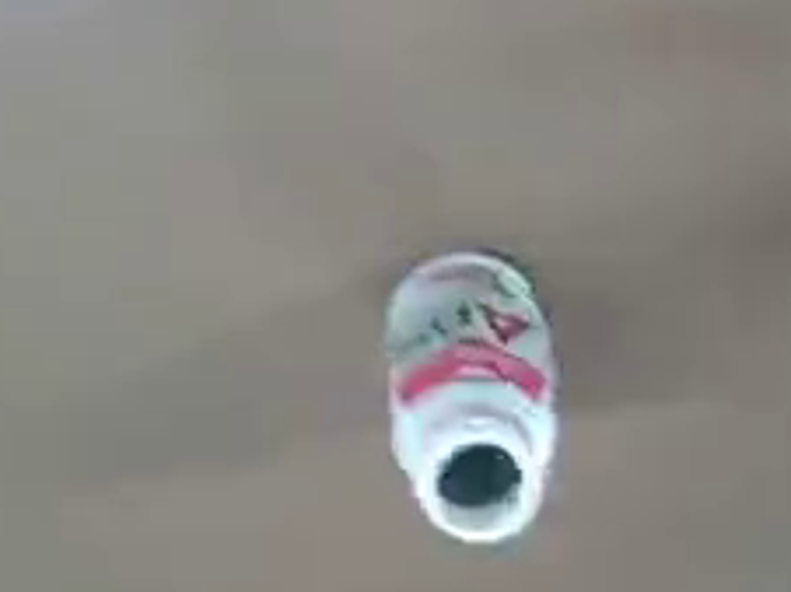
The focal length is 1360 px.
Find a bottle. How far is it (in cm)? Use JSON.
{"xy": [470, 404], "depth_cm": 44.1}
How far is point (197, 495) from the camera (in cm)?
61.9
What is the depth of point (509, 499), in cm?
44.5
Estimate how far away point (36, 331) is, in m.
0.601
